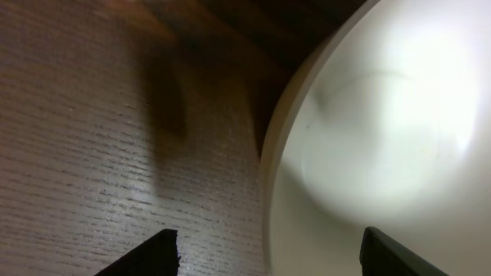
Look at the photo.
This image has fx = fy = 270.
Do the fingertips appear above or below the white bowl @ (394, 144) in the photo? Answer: Below.
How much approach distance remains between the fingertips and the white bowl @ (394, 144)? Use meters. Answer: ~0.076 meters.
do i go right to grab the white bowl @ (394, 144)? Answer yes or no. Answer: Yes.
